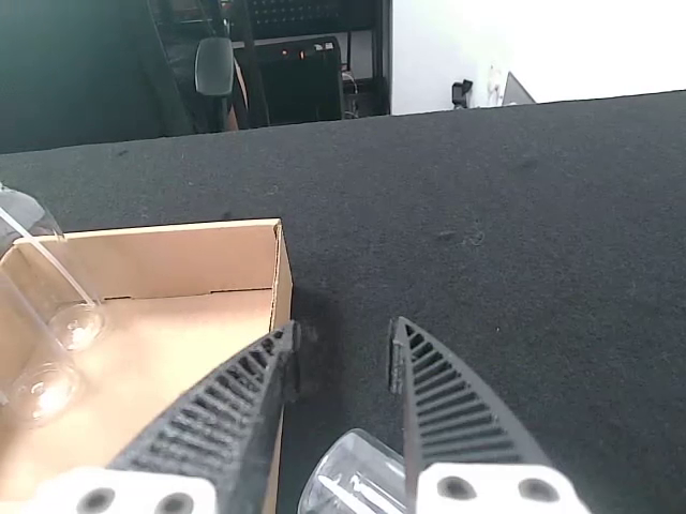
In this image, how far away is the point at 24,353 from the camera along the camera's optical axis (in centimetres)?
25.9

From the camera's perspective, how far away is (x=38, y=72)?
2.080ft

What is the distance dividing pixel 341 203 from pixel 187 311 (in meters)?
0.133

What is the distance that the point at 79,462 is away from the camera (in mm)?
226

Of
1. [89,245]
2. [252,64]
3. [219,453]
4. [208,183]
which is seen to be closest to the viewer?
[219,453]

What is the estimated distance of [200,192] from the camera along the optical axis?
383 mm

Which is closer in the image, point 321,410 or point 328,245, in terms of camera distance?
point 321,410

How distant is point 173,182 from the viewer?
0.397m

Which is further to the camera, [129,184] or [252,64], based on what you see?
[252,64]

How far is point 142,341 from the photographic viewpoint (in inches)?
10.86

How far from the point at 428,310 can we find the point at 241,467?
0.201m

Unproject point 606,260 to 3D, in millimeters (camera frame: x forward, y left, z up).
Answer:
(287, -159, -5)

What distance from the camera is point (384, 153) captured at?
0.399m

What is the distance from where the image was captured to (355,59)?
183.1 cm

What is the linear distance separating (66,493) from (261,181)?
32.6 centimetres

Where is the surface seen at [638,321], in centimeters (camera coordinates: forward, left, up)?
(25.4, -15.7, -3.7)

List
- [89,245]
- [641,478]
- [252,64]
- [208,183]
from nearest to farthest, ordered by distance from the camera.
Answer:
[641,478]
[89,245]
[208,183]
[252,64]

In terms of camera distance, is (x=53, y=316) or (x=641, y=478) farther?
(x=53, y=316)

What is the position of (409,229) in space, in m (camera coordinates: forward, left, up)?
(0.325, -0.049, 0.015)

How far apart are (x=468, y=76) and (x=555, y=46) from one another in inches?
21.81

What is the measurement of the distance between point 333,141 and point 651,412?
29.9 centimetres

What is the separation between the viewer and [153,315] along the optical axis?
28.9 centimetres

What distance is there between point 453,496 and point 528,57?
49.14 inches
